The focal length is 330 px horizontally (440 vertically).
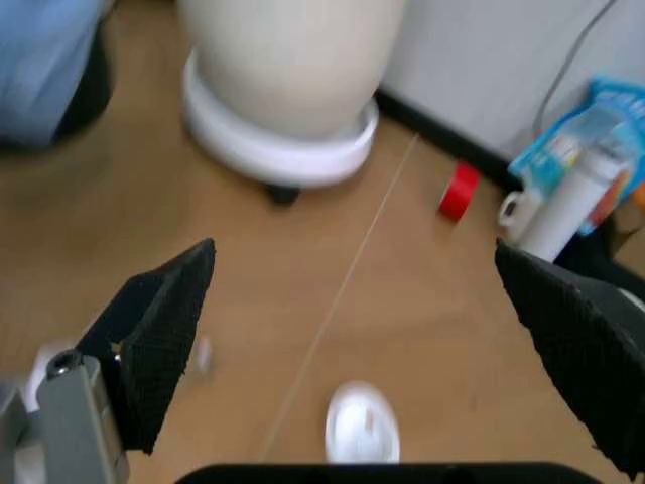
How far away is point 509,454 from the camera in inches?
17.59

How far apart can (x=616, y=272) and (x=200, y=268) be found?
76.3cm

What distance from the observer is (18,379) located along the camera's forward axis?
349mm

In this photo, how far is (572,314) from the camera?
85 mm

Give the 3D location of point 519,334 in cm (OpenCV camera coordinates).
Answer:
(36.7, 12.2, 59.0)

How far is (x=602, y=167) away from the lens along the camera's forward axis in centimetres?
55.1

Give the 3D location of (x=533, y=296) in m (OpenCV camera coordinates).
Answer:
(0.067, 0.012, 0.101)

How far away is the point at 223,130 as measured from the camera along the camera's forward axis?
54.4 cm

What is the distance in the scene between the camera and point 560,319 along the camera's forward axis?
0.295 feet

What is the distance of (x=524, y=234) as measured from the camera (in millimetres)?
668

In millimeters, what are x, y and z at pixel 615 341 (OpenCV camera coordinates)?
(69, 17, 75)

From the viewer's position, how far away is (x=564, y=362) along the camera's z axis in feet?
0.296

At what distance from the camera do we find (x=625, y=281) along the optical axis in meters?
0.593
